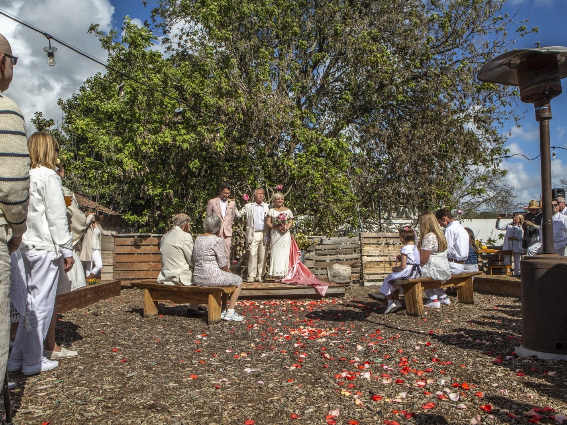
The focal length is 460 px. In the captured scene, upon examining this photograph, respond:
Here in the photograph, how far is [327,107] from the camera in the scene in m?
15.2

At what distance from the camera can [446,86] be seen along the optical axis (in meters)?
14.4

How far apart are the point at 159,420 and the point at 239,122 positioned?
31.3ft

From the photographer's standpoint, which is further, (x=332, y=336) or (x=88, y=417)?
(x=332, y=336)

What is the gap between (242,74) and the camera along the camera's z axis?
12487mm

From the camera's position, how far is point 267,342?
201 inches

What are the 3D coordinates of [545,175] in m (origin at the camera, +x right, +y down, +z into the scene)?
(2.45, -0.35, 4.33)

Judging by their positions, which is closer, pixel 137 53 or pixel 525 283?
pixel 525 283

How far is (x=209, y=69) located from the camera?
463 inches

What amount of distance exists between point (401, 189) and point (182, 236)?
10452 millimetres

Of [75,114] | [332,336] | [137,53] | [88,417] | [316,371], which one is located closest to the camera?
[88,417]

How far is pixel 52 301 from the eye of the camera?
3.87 metres

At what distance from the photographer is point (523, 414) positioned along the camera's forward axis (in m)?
3.03

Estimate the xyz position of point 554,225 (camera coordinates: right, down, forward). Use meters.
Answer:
(5.84, 0.27, 9.97)

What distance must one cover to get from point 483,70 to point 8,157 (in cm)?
453

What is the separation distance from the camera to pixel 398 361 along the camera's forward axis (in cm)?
428

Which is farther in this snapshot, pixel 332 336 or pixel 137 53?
pixel 137 53

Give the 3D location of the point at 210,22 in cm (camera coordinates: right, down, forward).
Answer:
(-195, -504, 1210)

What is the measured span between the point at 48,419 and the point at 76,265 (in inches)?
74.4

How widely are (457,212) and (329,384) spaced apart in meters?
13.6

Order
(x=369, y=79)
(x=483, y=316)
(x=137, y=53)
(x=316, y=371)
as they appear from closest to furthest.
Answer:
(x=316, y=371) < (x=483, y=316) < (x=137, y=53) < (x=369, y=79)

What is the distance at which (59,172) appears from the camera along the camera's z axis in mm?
4278

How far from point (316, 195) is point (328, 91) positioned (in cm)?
496
